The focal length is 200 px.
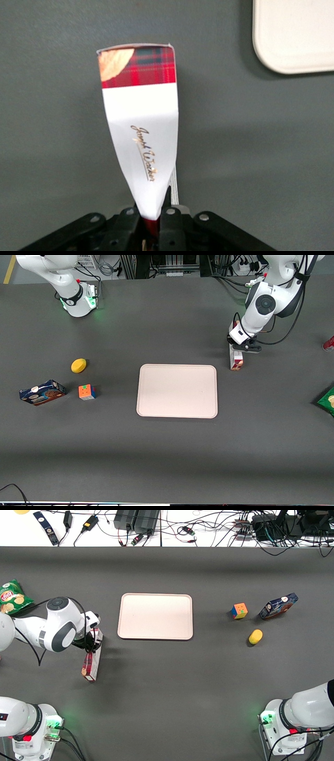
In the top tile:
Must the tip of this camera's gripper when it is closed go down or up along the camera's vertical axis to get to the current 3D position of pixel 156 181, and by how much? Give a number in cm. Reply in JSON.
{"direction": "up", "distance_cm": 2.3}

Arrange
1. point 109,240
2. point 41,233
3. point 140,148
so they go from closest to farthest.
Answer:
point 109,240 → point 140,148 → point 41,233

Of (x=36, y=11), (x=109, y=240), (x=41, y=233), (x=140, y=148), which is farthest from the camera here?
(x=41, y=233)

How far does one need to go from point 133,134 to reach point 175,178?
0.113 meters

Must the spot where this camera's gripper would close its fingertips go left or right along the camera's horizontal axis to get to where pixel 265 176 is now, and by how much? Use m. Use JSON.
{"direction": "right", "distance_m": 0.114}

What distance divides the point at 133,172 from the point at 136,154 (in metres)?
0.010

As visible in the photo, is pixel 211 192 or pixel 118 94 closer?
pixel 118 94

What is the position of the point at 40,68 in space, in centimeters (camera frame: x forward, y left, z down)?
(17.0, 10.9, -5.1)

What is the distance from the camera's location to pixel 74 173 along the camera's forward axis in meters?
0.196

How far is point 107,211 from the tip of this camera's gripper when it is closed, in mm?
76

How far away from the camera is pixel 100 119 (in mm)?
186

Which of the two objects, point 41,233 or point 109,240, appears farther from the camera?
point 41,233

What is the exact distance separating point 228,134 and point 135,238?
13.3cm

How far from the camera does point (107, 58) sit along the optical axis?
10.0 centimetres

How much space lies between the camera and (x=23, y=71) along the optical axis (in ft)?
0.557

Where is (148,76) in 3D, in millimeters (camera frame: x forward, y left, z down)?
(102, 10, -26)

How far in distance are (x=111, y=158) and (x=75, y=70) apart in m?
0.086

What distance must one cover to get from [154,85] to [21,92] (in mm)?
139

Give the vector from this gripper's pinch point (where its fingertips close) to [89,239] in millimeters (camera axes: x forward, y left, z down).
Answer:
(-61, 28, 4)

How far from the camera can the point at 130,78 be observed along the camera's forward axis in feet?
0.332

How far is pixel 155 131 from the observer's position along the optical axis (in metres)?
0.107

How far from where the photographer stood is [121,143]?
4.23 inches

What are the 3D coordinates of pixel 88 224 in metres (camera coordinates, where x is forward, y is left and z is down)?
(0.103, 0.041, 0.050)

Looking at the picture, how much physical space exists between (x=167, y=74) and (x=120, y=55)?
0.082 ft

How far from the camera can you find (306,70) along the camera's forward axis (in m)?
0.184

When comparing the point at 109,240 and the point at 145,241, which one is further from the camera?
the point at 145,241

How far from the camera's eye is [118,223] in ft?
0.344
